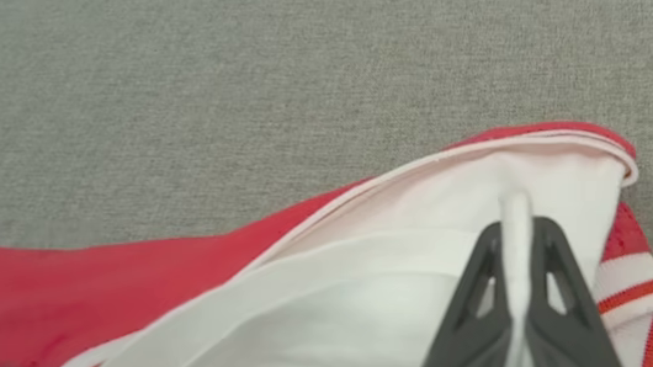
Depth of the point at (106, 233) from the viewer?
A. 37.5 cm
B. 25.1 cm
B.

How far is the point at (425, 104) from where the picture was taken?
A. 22.2 cm
B. 48.0 cm
A.

Is the point at (254, 153) in front of the point at (635, 48), as seen from the camera?
A. Yes
B. No
B.

Depth order question: does the point at (468, 11) come after the point at (107, 125) going away from the camera?
A. Yes
B. No
B.

Depth estimate for the point at (211, 42), please.
A. 42.3 cm
B. 28.9 cm
B.

Let me check the distance from the point at (254, 153) to the point at (468, 11).
A. 10.0 cm
B. 17.8 cm
A.

